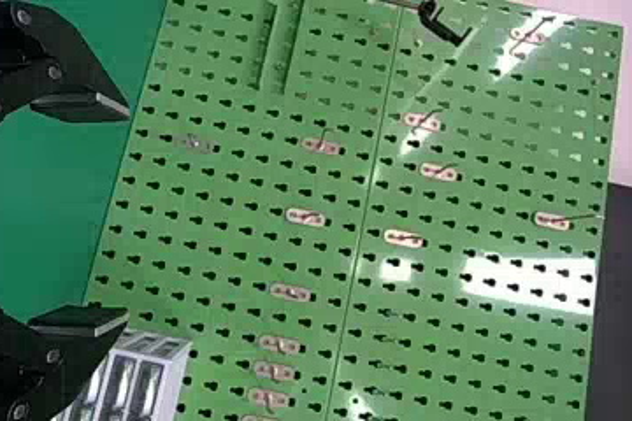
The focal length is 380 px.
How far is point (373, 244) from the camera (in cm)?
75.8
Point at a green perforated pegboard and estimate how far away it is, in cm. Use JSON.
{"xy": [439, 321], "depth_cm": 74.9}
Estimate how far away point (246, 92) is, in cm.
78.8
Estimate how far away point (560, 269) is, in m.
0.77
